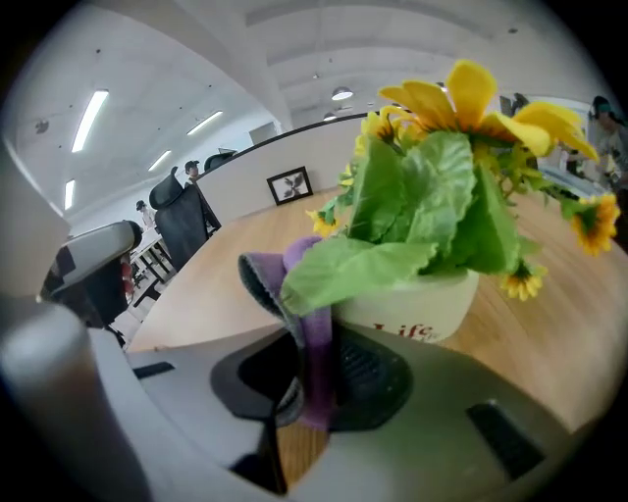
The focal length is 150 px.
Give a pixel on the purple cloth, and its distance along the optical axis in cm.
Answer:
(305, 339), 8.5 cm

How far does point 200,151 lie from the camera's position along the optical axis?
11.732 ft

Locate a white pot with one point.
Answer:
(421, 305)

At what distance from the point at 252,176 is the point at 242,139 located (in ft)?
15.702

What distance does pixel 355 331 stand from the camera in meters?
0.082

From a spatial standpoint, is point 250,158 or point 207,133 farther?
point 207,133

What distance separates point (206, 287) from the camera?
0.251 metres

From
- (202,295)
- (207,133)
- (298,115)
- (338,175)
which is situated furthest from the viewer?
(298,115)

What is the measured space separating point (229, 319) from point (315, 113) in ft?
21.304

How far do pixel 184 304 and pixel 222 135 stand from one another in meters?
5.493

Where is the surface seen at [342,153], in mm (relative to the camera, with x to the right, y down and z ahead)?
(109, -355, 489)

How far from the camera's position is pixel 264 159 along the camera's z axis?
1.612 feet

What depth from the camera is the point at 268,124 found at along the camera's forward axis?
350.1 cm

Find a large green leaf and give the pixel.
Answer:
[357,268]

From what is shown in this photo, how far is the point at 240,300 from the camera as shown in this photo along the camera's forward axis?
20.1 centimetres

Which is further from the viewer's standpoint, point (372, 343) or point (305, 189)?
point (305, 189)

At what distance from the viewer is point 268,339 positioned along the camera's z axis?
0.073 m

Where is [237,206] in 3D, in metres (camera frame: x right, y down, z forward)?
(-0.331, -0.186, 0.594)

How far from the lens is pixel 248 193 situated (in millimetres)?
564

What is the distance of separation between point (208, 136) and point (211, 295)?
5.695 meters
